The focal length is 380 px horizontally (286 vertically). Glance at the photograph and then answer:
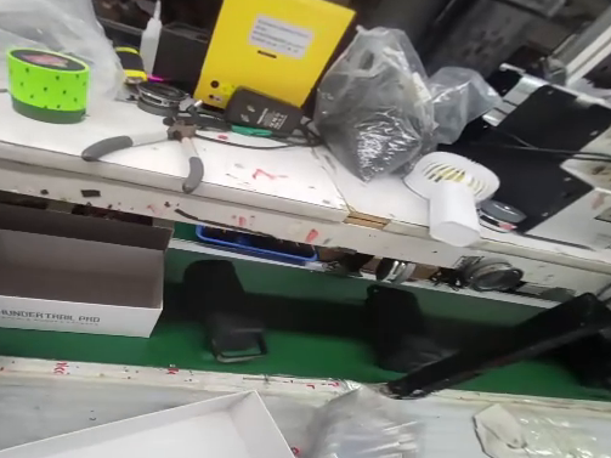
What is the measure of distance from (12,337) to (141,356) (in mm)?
220

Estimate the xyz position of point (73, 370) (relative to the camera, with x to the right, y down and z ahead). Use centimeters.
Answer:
(-36.0, 28.9, 49.6)

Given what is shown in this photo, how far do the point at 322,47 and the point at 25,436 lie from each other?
701mm

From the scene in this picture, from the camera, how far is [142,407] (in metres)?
0.485

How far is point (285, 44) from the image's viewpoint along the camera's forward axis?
0.447m

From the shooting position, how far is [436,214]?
1.343 ft

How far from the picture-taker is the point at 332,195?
390 millimetres

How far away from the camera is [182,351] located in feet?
2.027

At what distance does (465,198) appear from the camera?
1.484 feet

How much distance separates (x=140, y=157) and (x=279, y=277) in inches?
24.06

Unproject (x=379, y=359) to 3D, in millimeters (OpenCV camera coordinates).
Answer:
(155, 368, 820)

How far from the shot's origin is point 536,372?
1.060 metres

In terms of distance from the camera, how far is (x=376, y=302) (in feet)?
3.084

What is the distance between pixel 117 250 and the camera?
651 mm

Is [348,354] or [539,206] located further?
[348,354]

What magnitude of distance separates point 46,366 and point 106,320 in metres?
0.132

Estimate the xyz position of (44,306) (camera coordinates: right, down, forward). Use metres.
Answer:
(-0.404, 0.153, 0.508)

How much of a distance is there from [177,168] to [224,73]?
0.706ft

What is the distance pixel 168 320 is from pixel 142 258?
0.169 metres
